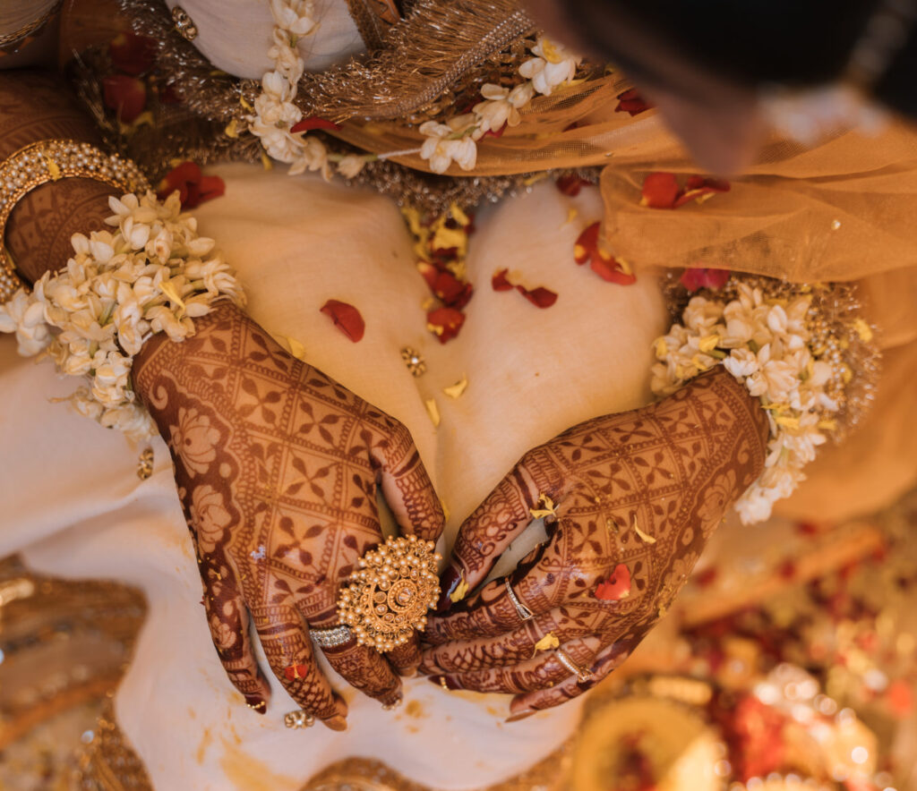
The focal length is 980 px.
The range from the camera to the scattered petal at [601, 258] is 41.5 cm.
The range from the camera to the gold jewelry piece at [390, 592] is 34.4 cm.
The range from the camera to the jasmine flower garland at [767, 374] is 38.4 cm.
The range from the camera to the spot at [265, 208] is 41.6 cm.
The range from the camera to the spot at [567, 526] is 35.4 cm.
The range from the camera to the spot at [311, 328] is 38.3 cm.
